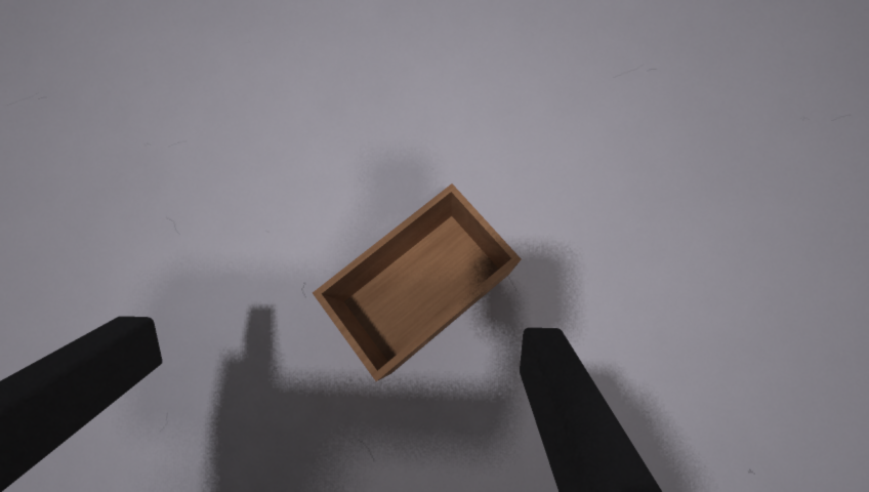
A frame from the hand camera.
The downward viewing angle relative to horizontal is 75°.
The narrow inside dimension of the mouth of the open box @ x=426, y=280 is 34 mm.
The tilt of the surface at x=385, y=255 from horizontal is 90°.
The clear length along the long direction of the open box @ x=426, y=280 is 61 mm.
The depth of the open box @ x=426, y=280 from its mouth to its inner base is 28 mm.
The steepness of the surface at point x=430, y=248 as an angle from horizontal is 0°.
